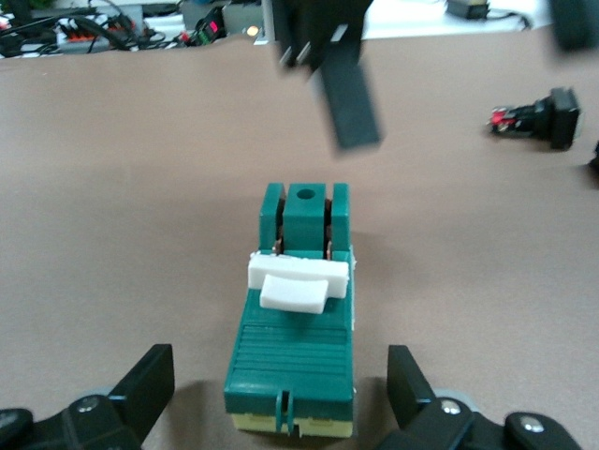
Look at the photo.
Query: Is point 87,72 nearer the camera than point 30,383 is?
Result: nope
Query: Which of these two is further from the camera: point 401,164, point 94,251? Tell me briefly.
Result: Of the two, point 401,164 and point 94,251, the farther is point 401,164.
Query: Of point 153,33 and point 284,281, is the latter farther from the camera?
Result: nope
Query: How far does point 480,308 lie from the point of view of this shot in cm? Tell me briefly.
Result: The z-distance from the camera to point 480,308 is 17.4 cm.
Query: distance point 87,72 and point 94,251
Give it in cm. Tell me briefly.
Result: The estimated distance from point 94,251 to point 87,72 is 45.0 cm.
